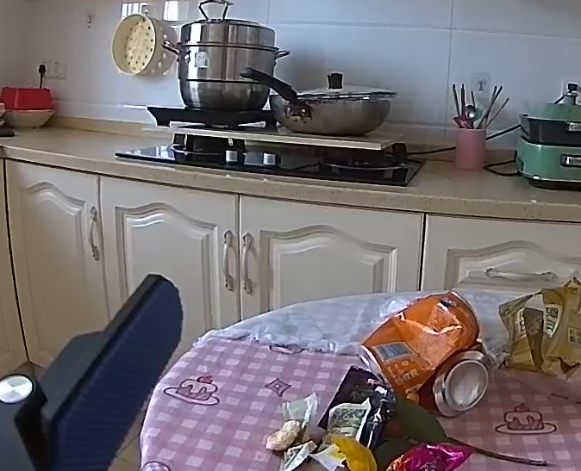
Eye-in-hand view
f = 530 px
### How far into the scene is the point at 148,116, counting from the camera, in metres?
It's roughly 1.896m from the lens.

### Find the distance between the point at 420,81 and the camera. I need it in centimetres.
Approximately 150.2cm.

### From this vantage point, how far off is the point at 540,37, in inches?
Estimated at 53.0in.

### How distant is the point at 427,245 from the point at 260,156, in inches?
Approximately 18.5in.

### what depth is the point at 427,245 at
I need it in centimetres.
It's roughly 105.2cm from the lens.

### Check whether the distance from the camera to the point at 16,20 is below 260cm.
Yep

